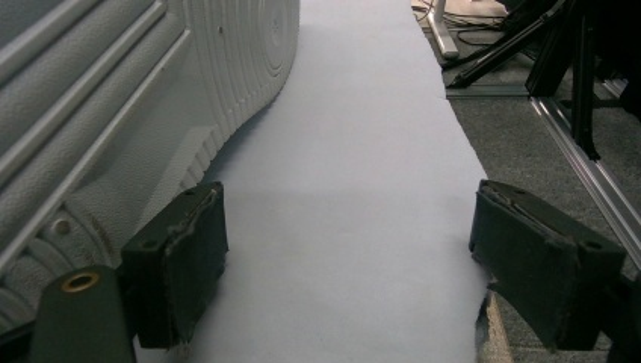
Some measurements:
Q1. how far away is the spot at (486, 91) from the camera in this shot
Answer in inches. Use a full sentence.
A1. Looking through the camera, the spot at (486, 91) is about 48.1 inches away.

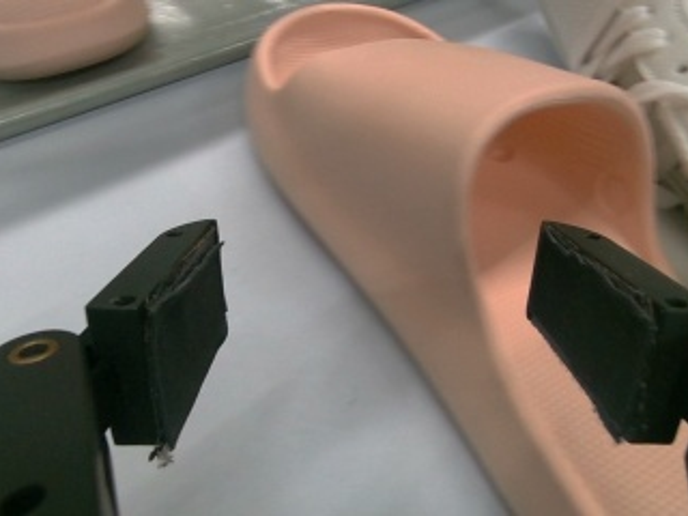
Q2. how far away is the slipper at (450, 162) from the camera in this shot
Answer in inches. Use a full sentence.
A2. Looking through the camera, the slipper at (450, 162) is about 4.5 inches away.

